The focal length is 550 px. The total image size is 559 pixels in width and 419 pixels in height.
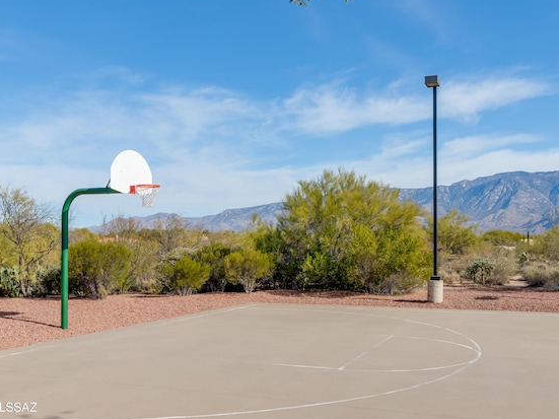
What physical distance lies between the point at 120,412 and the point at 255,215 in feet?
75.1

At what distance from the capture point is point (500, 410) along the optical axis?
6.50 meters

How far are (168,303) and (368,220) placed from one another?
9.09 meters

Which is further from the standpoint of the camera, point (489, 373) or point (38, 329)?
point (38, 329)

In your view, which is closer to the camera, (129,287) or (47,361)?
(47,361)

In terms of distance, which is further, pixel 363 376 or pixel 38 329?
pixel 38 329

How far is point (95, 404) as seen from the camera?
6738 millimetres

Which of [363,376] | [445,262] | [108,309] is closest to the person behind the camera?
[363,376]

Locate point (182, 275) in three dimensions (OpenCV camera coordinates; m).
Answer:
(-3.72, 2.52, 20.89)

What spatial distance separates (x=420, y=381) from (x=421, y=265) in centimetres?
1274

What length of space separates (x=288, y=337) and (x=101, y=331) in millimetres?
4444

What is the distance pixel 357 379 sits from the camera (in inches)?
311

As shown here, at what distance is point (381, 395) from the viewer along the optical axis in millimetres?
7117

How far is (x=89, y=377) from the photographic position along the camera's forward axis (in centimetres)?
806

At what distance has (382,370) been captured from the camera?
8.48 metres

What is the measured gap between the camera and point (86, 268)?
1853 centimetres

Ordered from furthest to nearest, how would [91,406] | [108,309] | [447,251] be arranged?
[447,251] > [108,309] > [91,406]

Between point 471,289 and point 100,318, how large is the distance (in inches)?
579

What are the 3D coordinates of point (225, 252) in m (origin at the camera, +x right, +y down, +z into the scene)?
(-2.25, 1.79, 22.88)

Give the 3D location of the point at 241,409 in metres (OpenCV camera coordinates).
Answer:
(-0.45, 2.39, 6.53)

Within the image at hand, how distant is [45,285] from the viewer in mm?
20452

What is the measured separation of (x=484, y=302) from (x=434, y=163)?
15.8 feet

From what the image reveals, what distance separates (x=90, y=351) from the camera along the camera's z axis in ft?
33.2
